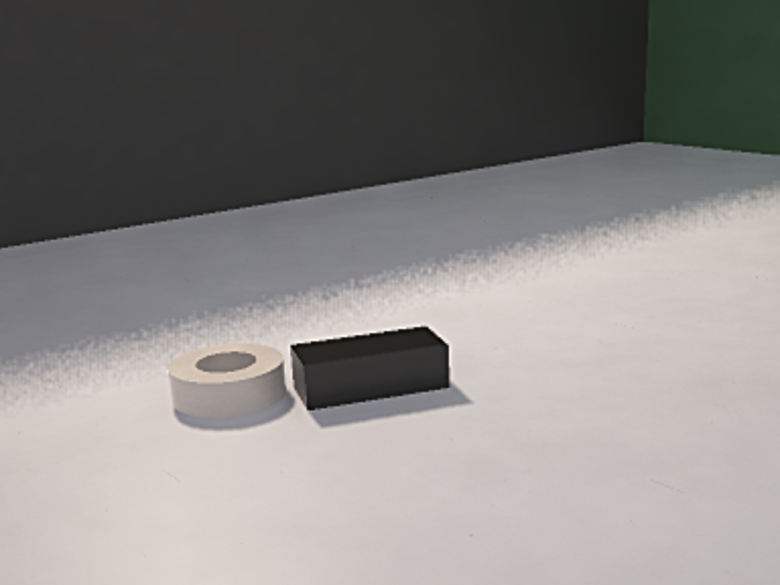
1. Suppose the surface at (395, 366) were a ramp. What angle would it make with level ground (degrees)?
Around 90 deg
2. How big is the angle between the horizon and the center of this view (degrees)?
Around 16 deg
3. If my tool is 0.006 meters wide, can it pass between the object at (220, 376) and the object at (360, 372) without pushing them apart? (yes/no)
No
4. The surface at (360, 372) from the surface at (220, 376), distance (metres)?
Around 0.071 meters
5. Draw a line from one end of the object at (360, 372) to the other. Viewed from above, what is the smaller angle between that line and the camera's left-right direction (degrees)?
Around 17 deg
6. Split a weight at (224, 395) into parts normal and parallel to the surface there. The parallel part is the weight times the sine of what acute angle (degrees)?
Around 90 deg
